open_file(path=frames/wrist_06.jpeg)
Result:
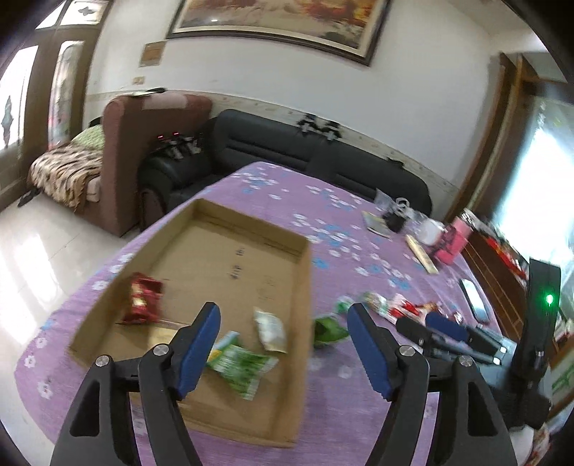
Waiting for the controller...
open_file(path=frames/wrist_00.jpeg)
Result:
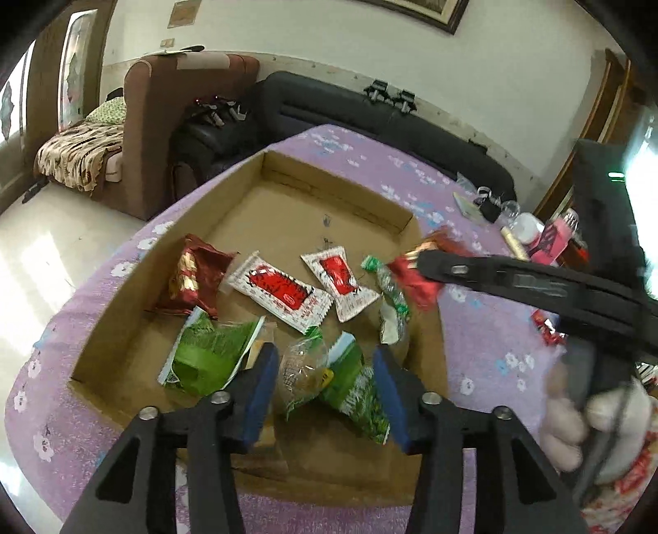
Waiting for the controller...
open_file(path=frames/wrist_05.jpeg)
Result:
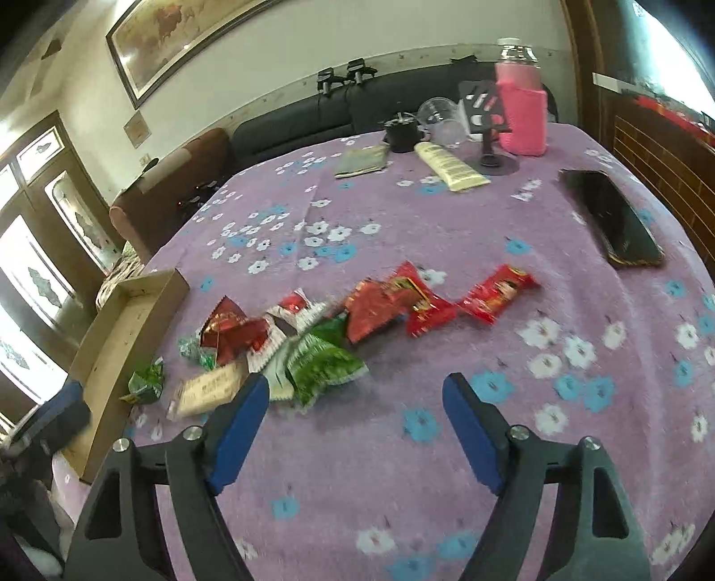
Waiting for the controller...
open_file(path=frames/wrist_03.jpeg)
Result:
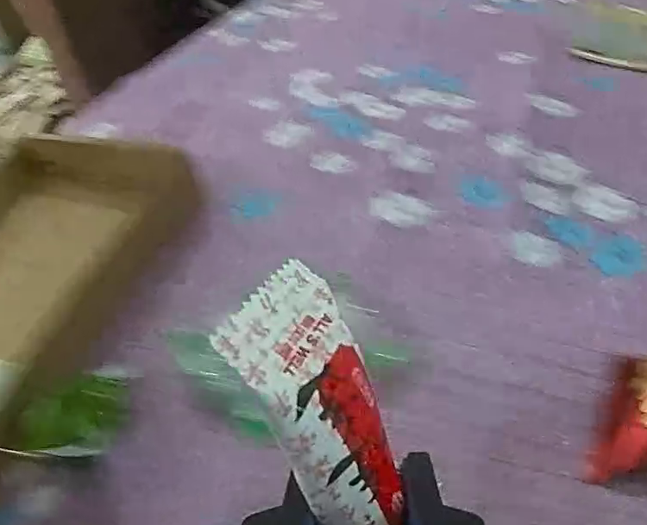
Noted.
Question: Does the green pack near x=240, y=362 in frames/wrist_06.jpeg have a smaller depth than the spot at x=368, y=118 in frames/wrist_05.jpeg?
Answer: Yep.

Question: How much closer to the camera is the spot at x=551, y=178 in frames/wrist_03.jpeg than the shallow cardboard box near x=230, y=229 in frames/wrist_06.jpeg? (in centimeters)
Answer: 10.4 cm.

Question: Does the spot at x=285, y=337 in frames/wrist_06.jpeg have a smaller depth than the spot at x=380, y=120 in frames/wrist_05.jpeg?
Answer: Yep.

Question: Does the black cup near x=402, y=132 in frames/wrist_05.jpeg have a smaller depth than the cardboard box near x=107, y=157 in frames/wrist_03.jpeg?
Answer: Nope.

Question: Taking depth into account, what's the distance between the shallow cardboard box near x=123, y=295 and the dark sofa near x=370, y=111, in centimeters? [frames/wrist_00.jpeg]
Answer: 151.8 cm.

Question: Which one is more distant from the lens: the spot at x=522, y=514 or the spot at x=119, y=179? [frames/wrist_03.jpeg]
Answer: The spot at x=119, y=179.

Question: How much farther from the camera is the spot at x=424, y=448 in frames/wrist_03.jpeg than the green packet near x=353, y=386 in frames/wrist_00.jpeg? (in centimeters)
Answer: 4.7 cm.

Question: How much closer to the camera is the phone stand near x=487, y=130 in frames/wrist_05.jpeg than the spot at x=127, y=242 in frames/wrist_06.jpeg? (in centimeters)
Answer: 89.8 cm.

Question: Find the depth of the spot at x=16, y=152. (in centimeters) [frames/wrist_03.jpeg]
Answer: 37.7 cm.

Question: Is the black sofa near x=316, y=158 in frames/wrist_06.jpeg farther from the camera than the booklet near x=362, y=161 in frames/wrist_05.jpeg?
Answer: Yep.

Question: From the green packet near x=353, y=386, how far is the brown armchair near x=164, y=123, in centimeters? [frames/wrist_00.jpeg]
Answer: 129.9 cm.

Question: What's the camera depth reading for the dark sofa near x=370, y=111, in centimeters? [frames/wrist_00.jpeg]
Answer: 118.9 cm.

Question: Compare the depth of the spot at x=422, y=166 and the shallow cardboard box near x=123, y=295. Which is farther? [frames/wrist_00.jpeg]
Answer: The spot at x=422, y=166.

